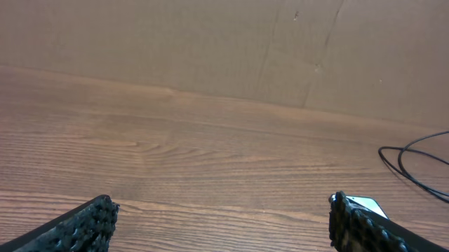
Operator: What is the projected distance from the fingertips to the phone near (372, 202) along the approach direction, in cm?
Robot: 19.4
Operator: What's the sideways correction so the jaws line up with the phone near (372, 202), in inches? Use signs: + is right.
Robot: +9.1
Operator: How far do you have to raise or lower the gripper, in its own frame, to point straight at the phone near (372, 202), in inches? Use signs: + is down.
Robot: +7.5
